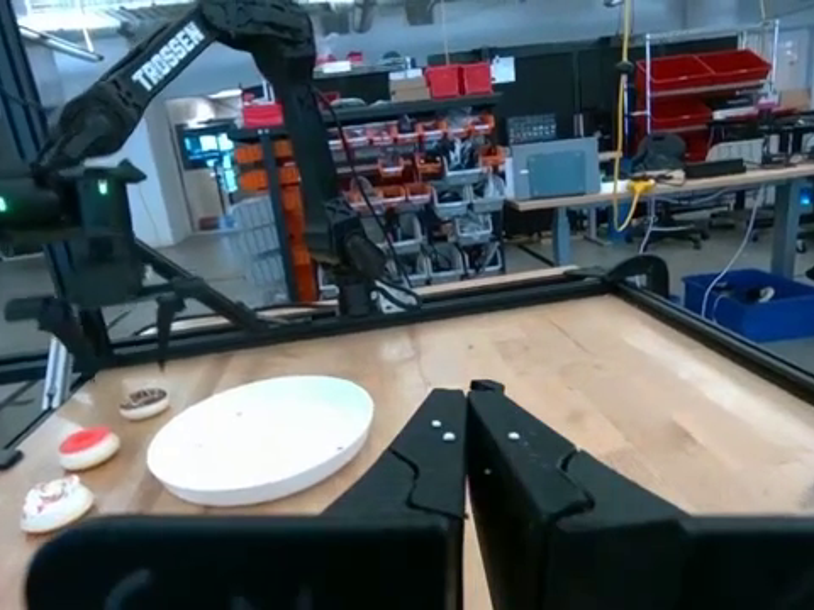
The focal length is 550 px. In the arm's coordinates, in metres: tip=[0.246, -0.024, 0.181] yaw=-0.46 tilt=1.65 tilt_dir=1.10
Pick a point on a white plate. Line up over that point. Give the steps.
White plate: pixel (265, 439)
Spot straight below the gripper: below the picture
Gap right in the picture ≈ -0.164 m
Gap up in the picture ≈ 0.337 m
Picture right, in the arm's axes = (cos(yaw), sin(yaw)) = (cos(-0.46), sin(-0.46)) = (0.896, -0.444)
Picture up, in the arm's axes = (-sin(yaw), cos(yaw)) = (0.444, 0.896)
Move = gap right × picture right + gap up × picture up = -0.164 × (0.896, -0.444) + 0.337 × (0.444, 0.896) = (0.003, 0.375) m
Goal = tip + move = (0.246, -0.024) + (0.003, 0.375) = (0.249, 0.351) m
Length of the move = √(0.003² + 0.375²) = 0.375 m
Already lined up (within 0.02 m)? 0.375 ≥ 0.02, so no
